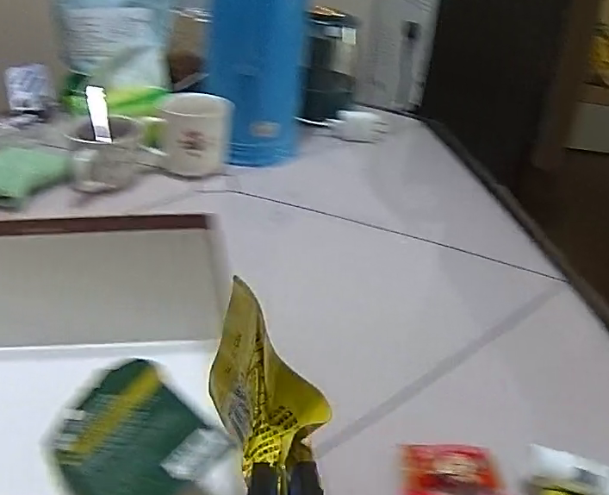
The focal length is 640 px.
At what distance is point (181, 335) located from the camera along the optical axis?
501 millimetres

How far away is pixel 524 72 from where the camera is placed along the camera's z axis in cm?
120.0

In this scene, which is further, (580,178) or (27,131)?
(580,178)

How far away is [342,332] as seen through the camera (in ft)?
1.802

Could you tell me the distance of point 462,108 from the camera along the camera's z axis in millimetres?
1218

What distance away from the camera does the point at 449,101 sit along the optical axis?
3.960 feet

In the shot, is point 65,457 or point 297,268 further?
point 297,268

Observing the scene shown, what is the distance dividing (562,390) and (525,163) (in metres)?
0.901

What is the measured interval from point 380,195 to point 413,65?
1.710 feet

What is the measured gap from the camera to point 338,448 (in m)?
0.437

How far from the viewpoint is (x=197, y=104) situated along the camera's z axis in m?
0.761

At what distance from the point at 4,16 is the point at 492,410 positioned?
1.270 metres

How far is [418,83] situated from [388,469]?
916 millimetres

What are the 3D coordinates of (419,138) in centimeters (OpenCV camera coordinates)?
(17.8, -17.1, 97.8)

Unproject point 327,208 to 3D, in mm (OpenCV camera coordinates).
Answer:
(27, -45, 740)

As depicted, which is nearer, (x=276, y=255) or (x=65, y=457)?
(x=65, y=457)

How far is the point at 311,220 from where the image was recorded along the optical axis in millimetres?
709

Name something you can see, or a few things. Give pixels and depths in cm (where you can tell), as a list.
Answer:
- crumpled yellow packet (260, 376)
- red packet (450, 475): 40.4 cm
- glass cup (105, 156)
- mug (195, 134): 73.2 cm
- green cloth (2, 178): 67.5 cm
- white container (40, 290): 45.2 cm
